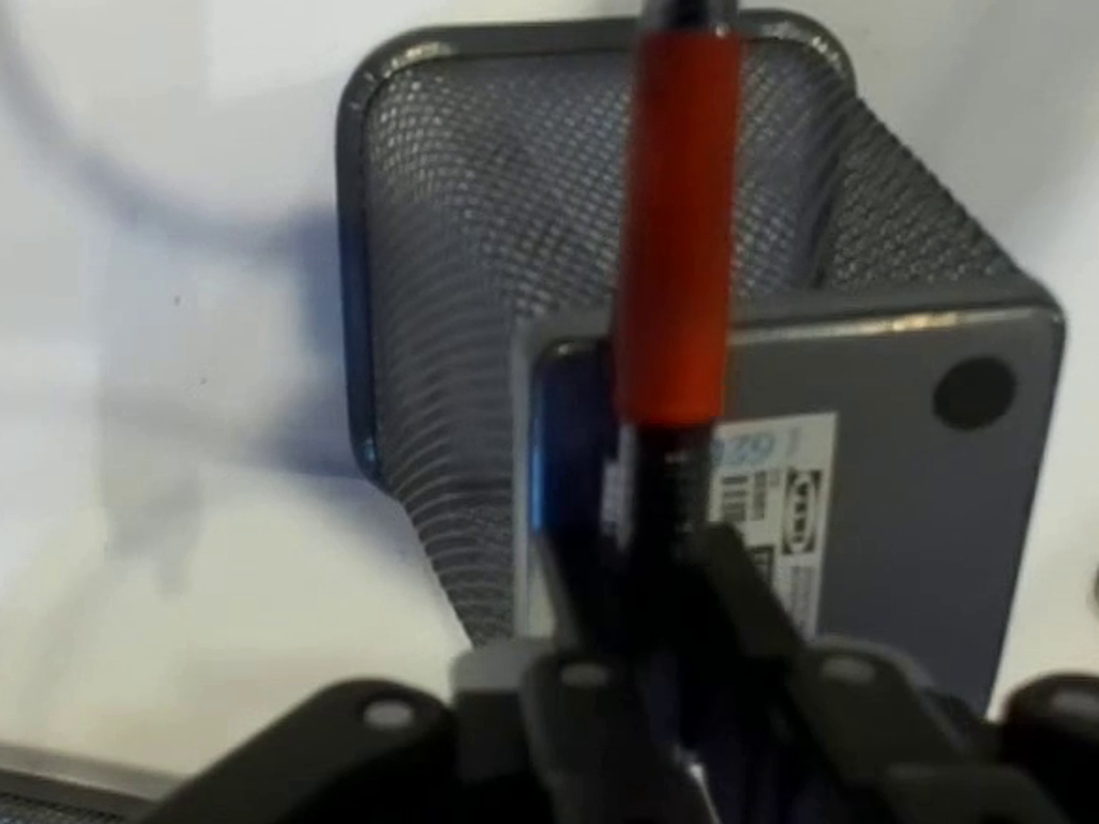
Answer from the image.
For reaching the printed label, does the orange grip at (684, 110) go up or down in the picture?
Down
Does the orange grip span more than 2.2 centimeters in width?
No
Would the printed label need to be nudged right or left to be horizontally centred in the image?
Left
